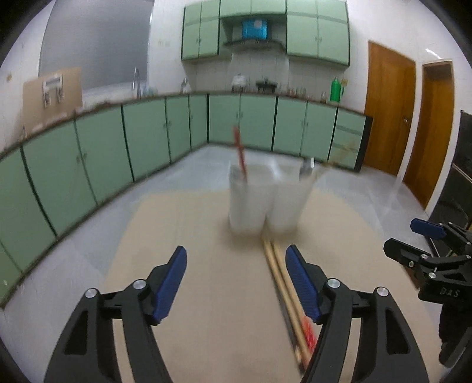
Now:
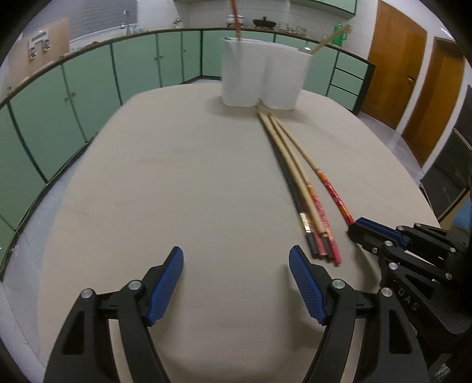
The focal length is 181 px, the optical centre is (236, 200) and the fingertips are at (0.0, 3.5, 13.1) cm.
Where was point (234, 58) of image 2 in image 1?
[240, 195]
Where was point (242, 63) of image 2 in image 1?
[248, 201]
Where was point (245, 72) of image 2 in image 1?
[252, 207]
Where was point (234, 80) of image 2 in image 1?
[241, 213]
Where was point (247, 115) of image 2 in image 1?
[252, 248]
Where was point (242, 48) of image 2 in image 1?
[248, 189]
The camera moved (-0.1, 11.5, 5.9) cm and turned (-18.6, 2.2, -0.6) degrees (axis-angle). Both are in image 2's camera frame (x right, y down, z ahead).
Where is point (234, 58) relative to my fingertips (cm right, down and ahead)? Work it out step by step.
Same point in image 1: (240, 195)
Lens distortion: too large to triangulate
Depth ≈ 20.8 cm
Right of the camera ≈ -0.3 cm
Down from the camera ≈ -21.2 cm
Offset = (right, down, depth) − fingertips = (-0.3, -21.2, 20.8) − (0.0, 3.5, 13.1) = (-0.3, -24.7, 7.7) cm
Would closing now pinch that exact spot? no
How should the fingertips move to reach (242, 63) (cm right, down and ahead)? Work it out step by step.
Same point in image 1: (248, 201)
Lens distortion: too large to triangulate
Depth ≈ 21.5 cm
Right of the camera ≈ 0.9 cm
Down from the camera ≈ -20.7 cm
Offset = (right, down, depth) − fingertips = (0.9, -20.7, 21.5) − (0.0, 3.5, 13.1) = (0.9, -24.2, 8.4) cm
Would closing now pinch that exact spot? no
